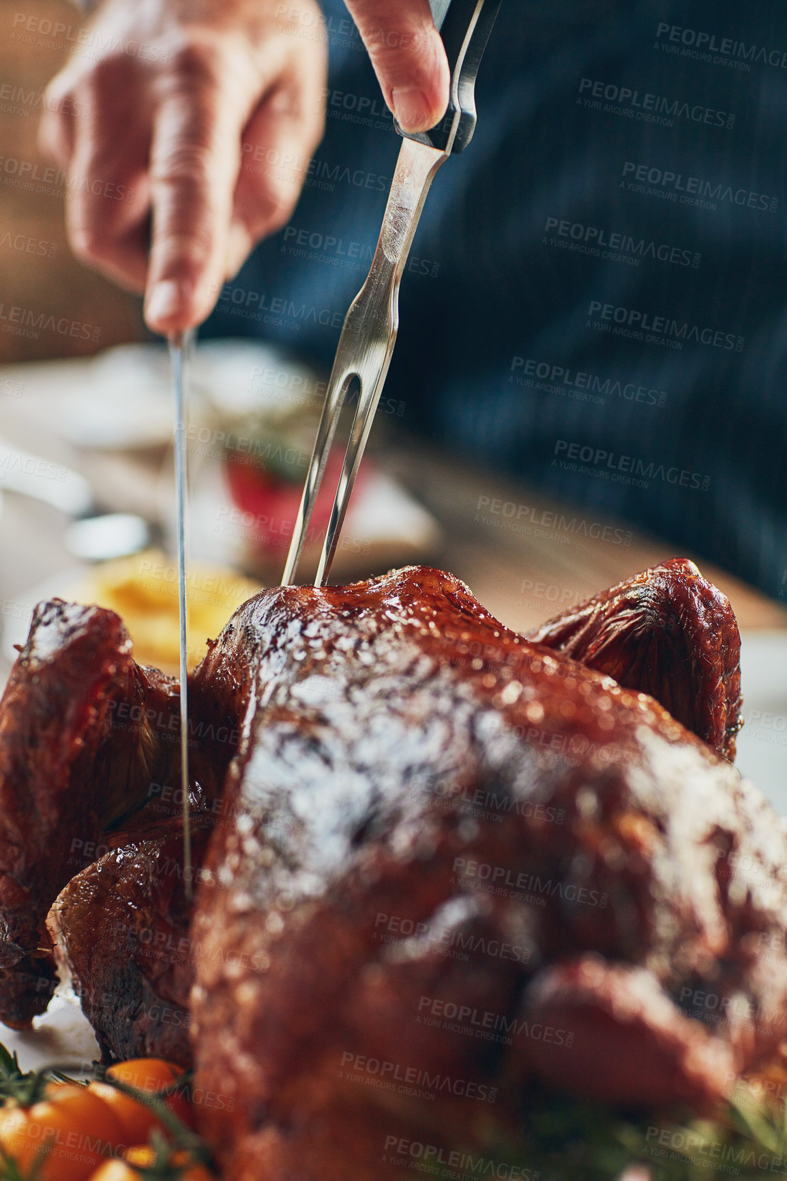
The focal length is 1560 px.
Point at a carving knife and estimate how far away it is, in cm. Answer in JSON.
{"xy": [179, 443], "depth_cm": 43.7}
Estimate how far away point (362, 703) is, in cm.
42.2
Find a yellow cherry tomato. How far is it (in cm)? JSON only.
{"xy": [150, 1083], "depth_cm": 43.7}
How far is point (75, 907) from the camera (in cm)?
48.6
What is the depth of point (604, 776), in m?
0.390
